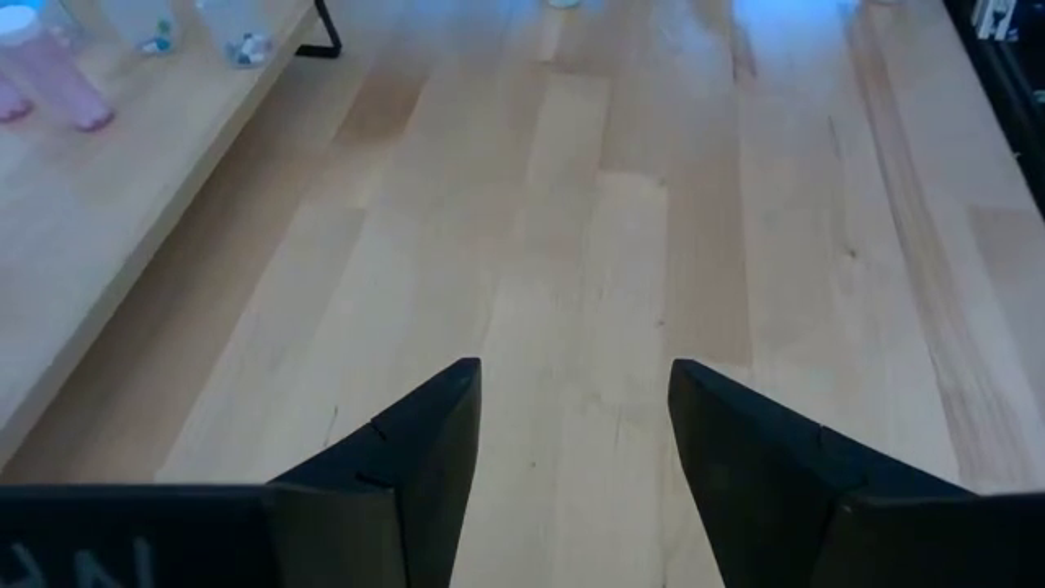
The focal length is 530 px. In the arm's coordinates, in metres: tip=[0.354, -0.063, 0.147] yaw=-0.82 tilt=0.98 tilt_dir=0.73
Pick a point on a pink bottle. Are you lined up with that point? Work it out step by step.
Pink bottle: pixel (35, 51)
Going straight down, the gripper lands at: (543, 545)
Error right in the picture ≈ -0.266 m
Error up in the picture ≈ 0.216 m
Picture right, in the arm's axes = (cos(yaw), sin(yaw)) = (cos(-0.82), sin(-0.82)) = (0.682, -0.731)
Picture up, in the arm's axes = (-sin(yaw), cos(yaw)) = (0.731, 0.682)
Move = error right × picture right + error up × picture up = -0.266 × (0.682, -0.731) + 0.216 × (0.731, 0.682) = (-0.024, 0.342) m
Goal = tip + move = (0.354, -0.063) + (-0.024, 0.342) = (0.330, 0.279) m
Distance to move = √((-0.024)² + 0.342²) = 0.343 m
Lined up (within 0.02 m)? 0.343 ≥ 0.02, so no
